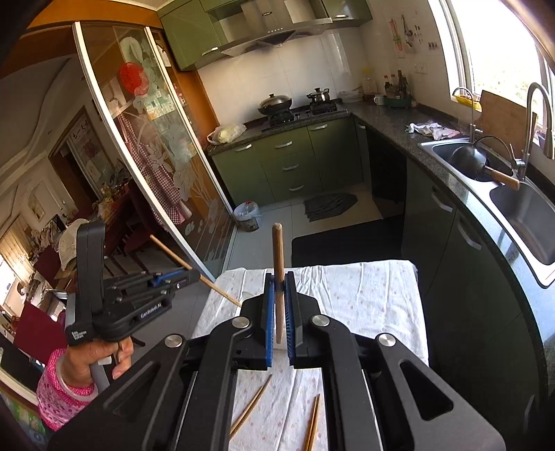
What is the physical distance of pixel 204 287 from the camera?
165.4 centimetres

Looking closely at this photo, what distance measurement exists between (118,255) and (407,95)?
396.0 centimetres

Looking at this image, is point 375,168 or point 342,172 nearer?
point 375,168

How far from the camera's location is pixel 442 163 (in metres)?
0.609

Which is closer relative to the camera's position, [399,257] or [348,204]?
[399,257]

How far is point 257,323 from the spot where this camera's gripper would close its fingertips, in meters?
0.048

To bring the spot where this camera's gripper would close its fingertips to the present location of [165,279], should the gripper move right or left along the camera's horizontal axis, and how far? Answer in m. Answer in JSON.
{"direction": "left", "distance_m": 0.131}

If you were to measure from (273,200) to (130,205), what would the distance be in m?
1.517

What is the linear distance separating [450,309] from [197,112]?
2.278 meters

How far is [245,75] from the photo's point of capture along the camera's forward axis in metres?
1.721

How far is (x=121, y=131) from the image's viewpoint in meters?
0.828

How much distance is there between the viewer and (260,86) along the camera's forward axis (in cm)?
180.9

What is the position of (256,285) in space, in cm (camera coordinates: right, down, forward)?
(-5.5, 16.4, 60.3)

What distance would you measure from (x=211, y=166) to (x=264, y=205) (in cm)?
65.2

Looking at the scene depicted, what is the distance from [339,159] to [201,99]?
1.475 metres

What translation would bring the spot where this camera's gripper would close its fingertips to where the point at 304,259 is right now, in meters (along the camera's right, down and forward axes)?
(0.211, 0.187, 1.417)

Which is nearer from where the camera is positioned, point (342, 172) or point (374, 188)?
point (374, 188)

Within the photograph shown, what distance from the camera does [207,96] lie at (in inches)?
73.56

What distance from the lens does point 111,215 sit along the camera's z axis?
1.675 m

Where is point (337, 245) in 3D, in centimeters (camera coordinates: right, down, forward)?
(45.9, 11.9, 154.2)

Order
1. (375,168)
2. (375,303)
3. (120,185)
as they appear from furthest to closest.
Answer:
(120,185), (375,168), (375,303)

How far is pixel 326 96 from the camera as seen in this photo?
1617 millimetres

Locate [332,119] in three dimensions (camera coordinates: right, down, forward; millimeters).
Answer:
(455, -877, 1514)

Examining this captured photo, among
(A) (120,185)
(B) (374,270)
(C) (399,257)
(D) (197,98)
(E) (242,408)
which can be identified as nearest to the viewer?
(E) (242,408)

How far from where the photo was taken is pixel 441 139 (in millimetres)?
738

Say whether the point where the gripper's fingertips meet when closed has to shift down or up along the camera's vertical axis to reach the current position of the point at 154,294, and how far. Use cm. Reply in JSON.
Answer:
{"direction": "down", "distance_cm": 2.9}

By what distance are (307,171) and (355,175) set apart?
460 millimetres
